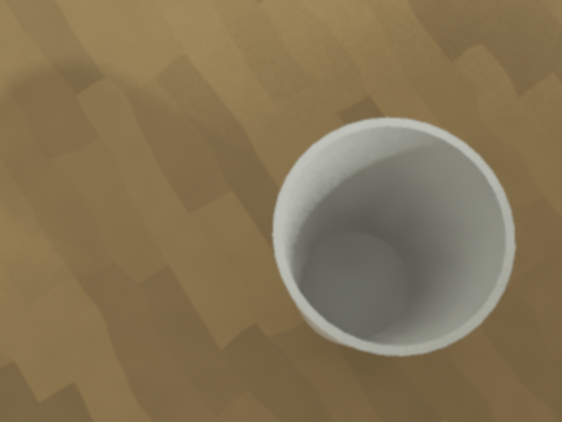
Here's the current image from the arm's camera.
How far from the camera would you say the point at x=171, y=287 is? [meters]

It's roughly 0.363 meters from the lens.

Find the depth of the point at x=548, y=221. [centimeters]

The depth is 37.6 centimeters.

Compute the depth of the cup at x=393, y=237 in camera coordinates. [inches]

Its depth is about 14.0 inches.

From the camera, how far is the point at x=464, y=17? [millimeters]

Roughly 401 millimeters from the viewpoint.

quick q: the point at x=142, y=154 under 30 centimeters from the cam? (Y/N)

N

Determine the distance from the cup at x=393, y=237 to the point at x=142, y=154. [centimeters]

My estimate is 12.6 centimeters.

